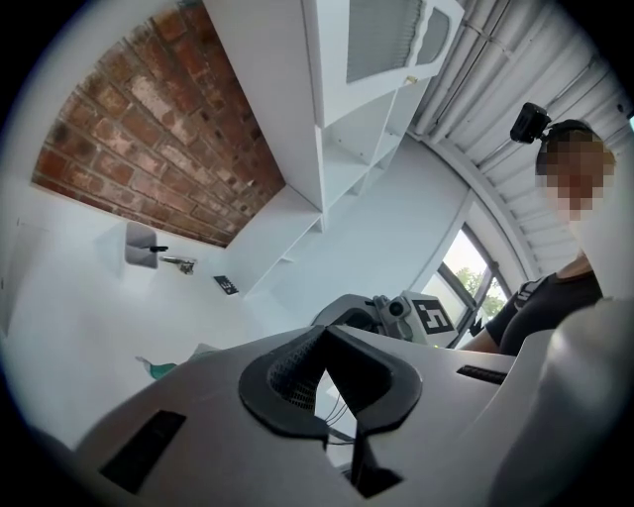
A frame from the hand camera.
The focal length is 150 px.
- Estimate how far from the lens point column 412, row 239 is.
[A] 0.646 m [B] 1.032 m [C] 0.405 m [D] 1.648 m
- [B] 1.032 m
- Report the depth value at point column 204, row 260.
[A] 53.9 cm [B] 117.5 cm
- [A] 53.9 cm
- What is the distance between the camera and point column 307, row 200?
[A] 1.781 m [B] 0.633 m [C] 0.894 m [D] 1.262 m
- [B] 0.633 m
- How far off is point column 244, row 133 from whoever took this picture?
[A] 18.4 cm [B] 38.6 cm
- [B] 38.6 cm
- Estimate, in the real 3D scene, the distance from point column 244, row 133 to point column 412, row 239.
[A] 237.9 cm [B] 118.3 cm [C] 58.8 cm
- [B] 118.3 cm
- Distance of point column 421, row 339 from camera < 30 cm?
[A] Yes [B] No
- [A] Yes
